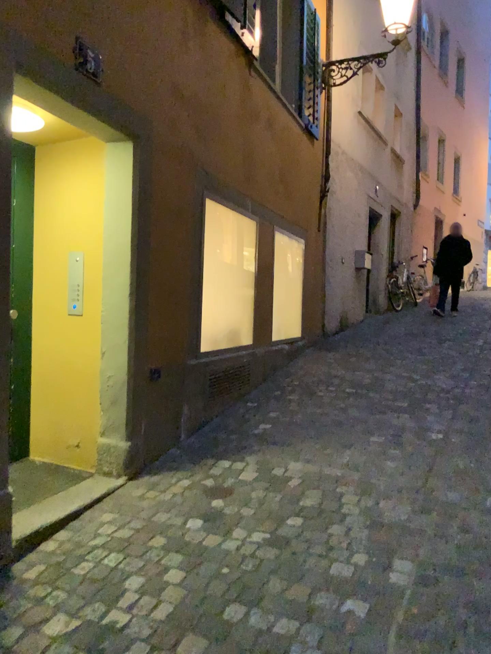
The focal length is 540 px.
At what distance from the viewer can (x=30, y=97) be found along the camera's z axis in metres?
2.42

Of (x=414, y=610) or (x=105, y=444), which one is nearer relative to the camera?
(x=414, y=610)

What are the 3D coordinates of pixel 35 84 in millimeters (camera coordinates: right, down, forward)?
(-914, -1032, 2375)

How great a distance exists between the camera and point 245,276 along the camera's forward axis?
4895mm

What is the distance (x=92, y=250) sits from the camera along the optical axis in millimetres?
3309

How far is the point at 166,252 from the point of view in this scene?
11.3ft

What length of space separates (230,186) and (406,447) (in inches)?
95.5

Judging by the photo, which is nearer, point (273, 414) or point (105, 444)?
point (105, 444)

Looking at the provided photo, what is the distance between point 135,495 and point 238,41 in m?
3.72

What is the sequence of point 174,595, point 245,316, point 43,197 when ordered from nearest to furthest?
point 174,595 < point 43,197 < point 245,316

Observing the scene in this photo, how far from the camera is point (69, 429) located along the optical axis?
3.46 m

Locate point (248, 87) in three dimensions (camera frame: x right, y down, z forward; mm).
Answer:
(31, -2027, 4715)

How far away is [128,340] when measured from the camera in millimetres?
3146

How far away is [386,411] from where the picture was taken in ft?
13.5

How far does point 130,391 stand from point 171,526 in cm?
91

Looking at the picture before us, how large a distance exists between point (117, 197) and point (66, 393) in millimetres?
1283

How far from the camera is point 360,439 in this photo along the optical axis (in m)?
3.56

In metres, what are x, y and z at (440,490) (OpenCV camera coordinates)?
(1.00, 0.87, 2.78)

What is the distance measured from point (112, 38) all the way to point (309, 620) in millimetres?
2829

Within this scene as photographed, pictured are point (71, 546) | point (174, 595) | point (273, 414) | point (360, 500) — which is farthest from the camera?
point (273, 414)

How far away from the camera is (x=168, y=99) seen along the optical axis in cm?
340

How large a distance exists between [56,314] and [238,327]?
1758mm

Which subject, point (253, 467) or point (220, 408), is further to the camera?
point (220, 408)
